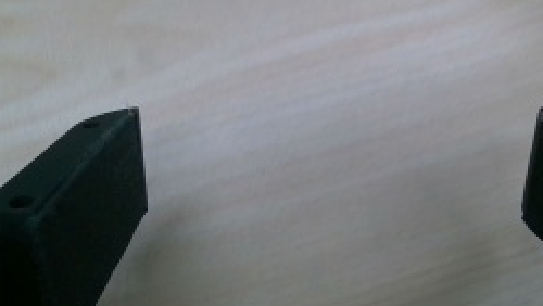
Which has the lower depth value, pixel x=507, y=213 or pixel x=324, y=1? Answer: pixel x=507, y=213
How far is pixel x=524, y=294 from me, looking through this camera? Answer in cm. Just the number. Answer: 10.6
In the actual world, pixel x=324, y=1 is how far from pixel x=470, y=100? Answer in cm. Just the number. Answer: 5.1
